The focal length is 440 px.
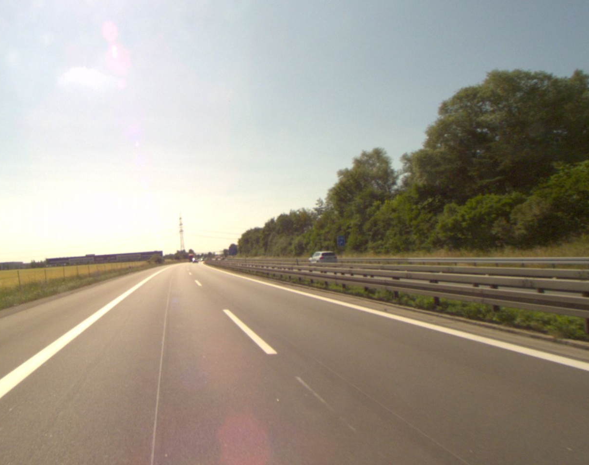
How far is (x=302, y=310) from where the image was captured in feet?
43.3

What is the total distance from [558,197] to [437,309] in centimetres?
2854

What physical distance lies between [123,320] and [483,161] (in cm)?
4137

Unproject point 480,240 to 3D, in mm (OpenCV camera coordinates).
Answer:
(14146, 844, 42161)

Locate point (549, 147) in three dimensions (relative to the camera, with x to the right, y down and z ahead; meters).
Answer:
(20.10, -6.85, 45.72)

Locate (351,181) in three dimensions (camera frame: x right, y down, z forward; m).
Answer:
(8.01, -8.10, 78.97)

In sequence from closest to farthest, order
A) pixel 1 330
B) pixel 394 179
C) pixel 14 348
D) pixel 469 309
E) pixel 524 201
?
pixel 14 348
pixel 1 330
pixel 469 309
pixel 524 201
pixel 394 179

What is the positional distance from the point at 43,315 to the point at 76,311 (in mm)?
1234

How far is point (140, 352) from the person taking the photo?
7279mm

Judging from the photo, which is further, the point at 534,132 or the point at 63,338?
the point at 534,132

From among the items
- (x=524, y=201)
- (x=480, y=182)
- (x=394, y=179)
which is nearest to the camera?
(x=524, y=201)

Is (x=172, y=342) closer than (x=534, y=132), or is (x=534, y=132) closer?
(x=172, y=342)

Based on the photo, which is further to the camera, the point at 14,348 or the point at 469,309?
the point at 469,309

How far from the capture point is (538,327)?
9527mm

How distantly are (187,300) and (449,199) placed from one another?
124 ft

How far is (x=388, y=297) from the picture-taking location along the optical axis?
1478cm

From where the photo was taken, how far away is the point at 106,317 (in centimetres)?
1158

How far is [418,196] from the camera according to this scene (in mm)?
54861

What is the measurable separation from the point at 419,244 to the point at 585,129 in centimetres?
2062

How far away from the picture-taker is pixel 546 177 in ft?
135

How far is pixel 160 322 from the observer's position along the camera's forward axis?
34.8 ft

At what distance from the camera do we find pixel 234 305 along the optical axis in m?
14.3

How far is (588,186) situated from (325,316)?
30.5m
